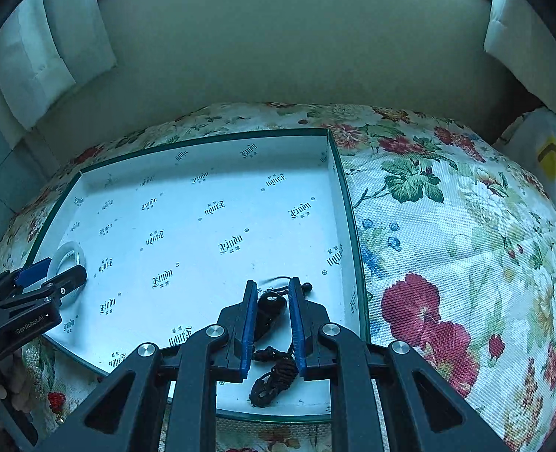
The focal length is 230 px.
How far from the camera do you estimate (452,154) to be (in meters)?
0.239

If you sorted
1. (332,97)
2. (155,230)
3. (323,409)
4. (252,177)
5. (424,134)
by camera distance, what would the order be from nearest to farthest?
1. (323,409)
2. (155,230)
3. (252,177)
4. (424,134)
5. (332,97)

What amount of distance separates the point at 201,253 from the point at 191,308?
4.3 cm

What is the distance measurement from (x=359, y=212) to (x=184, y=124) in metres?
0.298

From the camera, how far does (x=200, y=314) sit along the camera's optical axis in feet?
0.439

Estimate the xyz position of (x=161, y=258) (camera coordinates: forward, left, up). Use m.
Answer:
(0.162, 0.092, -0.025)

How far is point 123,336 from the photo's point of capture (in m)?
0.123

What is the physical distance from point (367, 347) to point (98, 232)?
257mm

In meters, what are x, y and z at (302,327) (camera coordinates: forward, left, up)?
(0.078, -0.009, -0.038)

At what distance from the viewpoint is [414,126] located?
29.3cm

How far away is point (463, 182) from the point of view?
0.187 meters

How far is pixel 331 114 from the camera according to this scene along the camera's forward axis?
0.315 m

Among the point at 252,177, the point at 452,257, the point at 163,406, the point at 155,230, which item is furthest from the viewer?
the point at 252,177

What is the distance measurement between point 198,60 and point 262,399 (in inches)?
18.98

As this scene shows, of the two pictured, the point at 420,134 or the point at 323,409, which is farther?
the point at 420,134

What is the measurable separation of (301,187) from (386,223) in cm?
7.7

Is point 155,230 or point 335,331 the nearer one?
point 335,331

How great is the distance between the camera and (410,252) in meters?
0.148

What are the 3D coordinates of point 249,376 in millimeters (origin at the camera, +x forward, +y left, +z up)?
(108, 16, -85)

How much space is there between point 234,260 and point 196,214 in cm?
6.0

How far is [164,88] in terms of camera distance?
356 mm

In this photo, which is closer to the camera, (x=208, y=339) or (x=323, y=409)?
(x=208, y=339)

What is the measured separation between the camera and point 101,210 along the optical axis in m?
0.209
